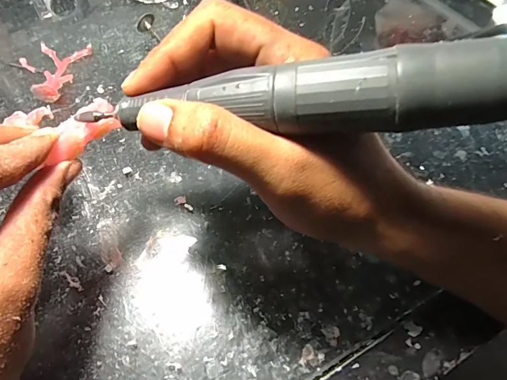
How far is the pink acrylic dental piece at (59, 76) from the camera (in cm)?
32.6
